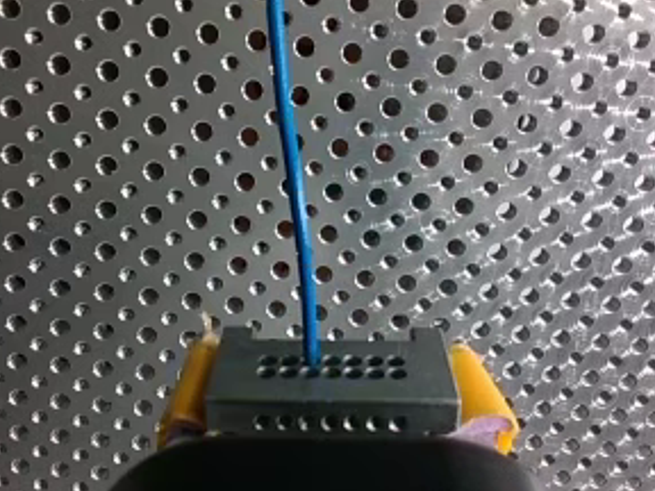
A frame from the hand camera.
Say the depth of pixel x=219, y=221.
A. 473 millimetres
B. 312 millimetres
B.
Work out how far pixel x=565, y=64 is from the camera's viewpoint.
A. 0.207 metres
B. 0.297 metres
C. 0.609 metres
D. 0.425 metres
B.
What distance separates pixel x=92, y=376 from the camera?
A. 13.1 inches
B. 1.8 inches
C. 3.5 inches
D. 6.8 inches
A.
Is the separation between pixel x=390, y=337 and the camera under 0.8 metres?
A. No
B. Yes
B.
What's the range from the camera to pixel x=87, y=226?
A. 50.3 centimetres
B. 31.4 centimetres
B.
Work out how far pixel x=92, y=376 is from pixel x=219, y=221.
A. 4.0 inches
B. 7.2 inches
A.
